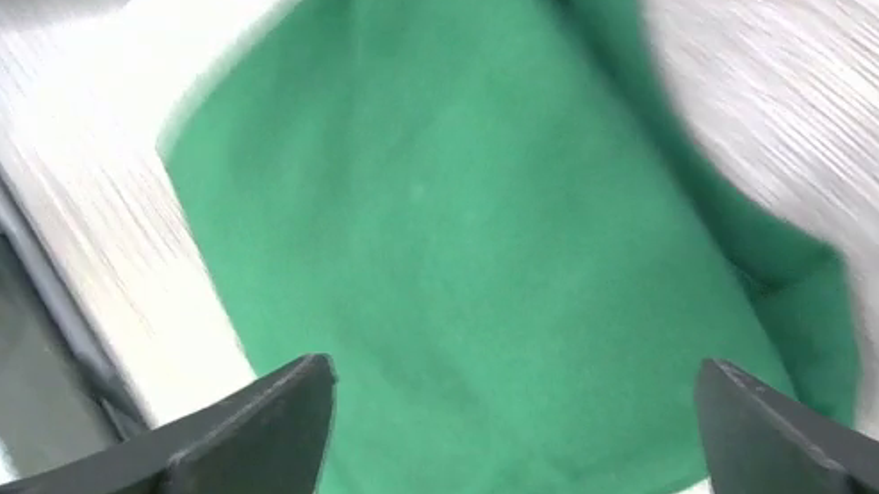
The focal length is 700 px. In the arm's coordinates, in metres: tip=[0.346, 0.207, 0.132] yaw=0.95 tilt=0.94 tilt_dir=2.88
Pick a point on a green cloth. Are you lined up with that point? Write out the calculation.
Green cloth: at (444, 188)
Spot straight below the gripper: (642, 336)
Gap right in the image ≈ -0.079 m
Gap up in the image ≈ 0.054 m
Image right, in the arm's axes = (cos(yaw), sin(yaw)) = (cos(0.95), sin(0.95)) = (0.582, 0.813)
Image up, in the arm's axes = (-sin(yaw), cos(yaw)) = (-0.813, 0.582)
Move = gap right · image right + gap up · image up = -0.079 · (0.582, 0.813) + 0.054 · (-0.813, 0.582) = (-0.090, -0.033) m
New position = tip + move = (0.346, 0.207) + (-0.090, -0.033) = (0.256, 0.174) m
Distance to move = √((-0.090)² + (-0.033)²) = 0.096 m
Lined up (within 0.02 m)? 0.096 ≥ 0.02, so no
